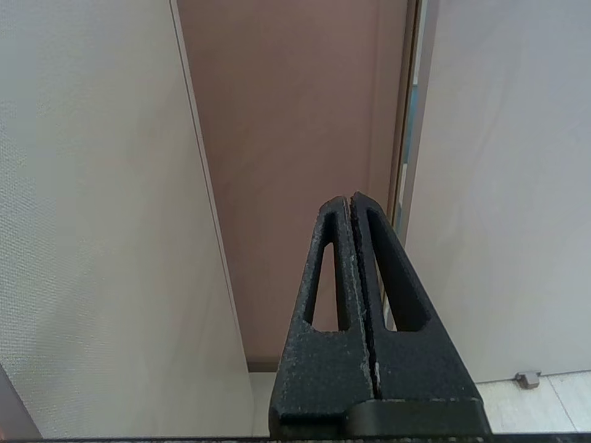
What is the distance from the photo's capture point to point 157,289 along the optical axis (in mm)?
377

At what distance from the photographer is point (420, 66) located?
1.610 feet

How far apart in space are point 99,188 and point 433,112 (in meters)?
0.412

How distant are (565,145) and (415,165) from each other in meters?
0.207

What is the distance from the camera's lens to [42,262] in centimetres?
21.6

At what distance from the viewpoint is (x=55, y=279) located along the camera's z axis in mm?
226

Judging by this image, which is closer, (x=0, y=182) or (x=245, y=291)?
(x=0, y=182)

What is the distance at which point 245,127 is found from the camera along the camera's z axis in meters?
0.627

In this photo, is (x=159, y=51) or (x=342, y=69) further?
(x=342, y=69)

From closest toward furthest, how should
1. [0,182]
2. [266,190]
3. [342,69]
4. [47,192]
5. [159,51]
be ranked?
[0,182]
[47,192]
[159,51]
[342,69]
[266,190]

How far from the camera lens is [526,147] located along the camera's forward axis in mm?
535

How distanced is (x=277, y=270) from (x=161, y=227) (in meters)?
0.421

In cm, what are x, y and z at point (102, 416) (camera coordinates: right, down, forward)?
(-13.1, 13.2, 27.3)

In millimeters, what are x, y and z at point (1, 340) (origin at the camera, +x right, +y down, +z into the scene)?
(-135, 55, 188)

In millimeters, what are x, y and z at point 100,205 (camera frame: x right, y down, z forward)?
(-133, -11, 278)

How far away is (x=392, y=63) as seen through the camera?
563mm

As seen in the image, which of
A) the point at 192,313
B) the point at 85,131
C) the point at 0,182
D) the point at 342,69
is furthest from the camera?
the point at 342,69

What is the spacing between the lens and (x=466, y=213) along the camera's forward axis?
0.598m

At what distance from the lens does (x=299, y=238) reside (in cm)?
74.5

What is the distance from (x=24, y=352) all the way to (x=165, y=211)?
213mm

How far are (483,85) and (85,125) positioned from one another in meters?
0.450

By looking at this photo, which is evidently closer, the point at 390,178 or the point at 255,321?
the point at 390,178

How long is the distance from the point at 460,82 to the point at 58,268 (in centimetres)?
47.5
